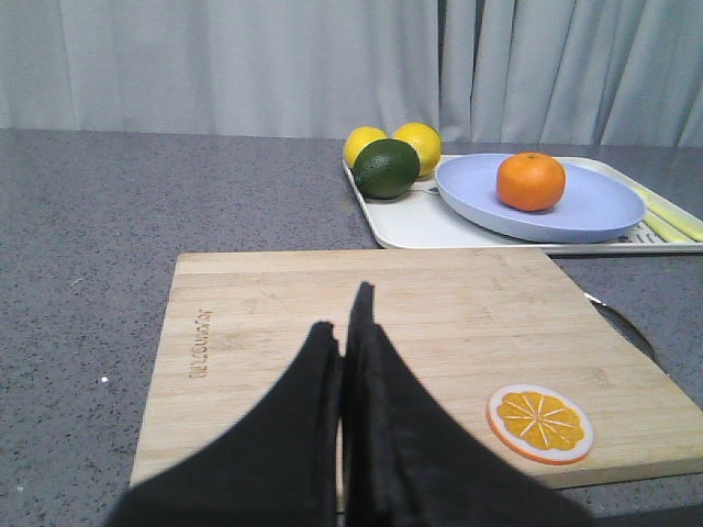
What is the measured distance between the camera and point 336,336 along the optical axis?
0.367 meters

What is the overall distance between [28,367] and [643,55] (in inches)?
35.45

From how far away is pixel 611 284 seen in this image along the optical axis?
491 millimetres

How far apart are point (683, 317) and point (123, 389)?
43.3 centimetres

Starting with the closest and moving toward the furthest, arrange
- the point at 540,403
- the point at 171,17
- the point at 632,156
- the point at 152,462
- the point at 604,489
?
1. the point at 152,462
2. the point at 604,489
3. the point at 540,403
4. the point at 171,17
5. the point at 632,156

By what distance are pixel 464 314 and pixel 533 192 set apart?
229 millimetres

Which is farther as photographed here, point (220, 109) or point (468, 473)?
point (220, 109)

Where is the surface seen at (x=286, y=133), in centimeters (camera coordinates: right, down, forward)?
(-10.0, -16.0, 81.3)

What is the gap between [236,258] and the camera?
0.449 metres

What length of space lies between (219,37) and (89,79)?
0.596ft

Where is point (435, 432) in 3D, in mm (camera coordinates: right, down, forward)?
(12, 27, 76)

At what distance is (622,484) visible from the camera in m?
0.297

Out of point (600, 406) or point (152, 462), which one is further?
point (600, 406)

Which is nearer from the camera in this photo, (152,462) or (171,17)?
(152,462)

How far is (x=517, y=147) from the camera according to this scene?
0.867m

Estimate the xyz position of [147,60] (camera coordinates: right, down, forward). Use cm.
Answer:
(-27.5, -23.9, 72.8)

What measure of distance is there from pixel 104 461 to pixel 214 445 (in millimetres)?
259

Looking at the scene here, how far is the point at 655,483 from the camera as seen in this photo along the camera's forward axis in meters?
0.299

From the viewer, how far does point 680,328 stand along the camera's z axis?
43.6 cm

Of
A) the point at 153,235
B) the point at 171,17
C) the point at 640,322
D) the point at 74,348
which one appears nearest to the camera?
the point at 74,348

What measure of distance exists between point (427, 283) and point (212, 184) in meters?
0.310

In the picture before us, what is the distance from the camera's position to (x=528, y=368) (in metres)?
0.354

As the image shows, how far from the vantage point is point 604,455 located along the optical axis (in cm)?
29.7
